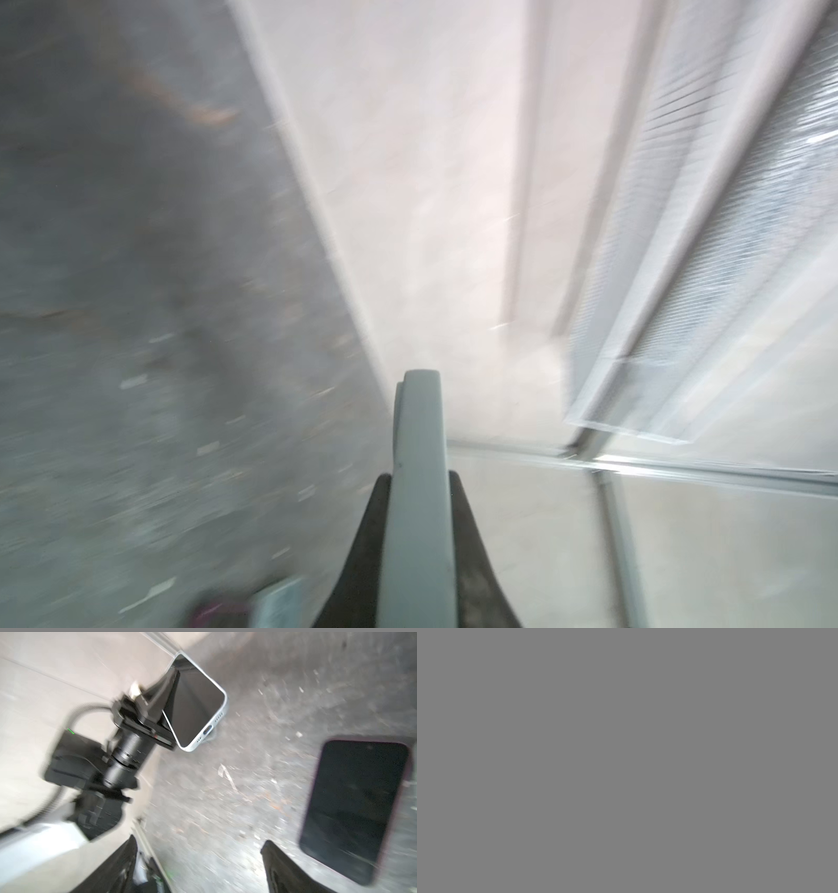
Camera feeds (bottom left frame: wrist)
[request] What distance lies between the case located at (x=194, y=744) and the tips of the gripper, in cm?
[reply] About 9.7 cm.
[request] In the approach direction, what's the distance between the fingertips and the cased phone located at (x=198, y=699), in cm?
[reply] About 12.7 cm.
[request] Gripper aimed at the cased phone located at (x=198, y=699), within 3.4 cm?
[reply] No.
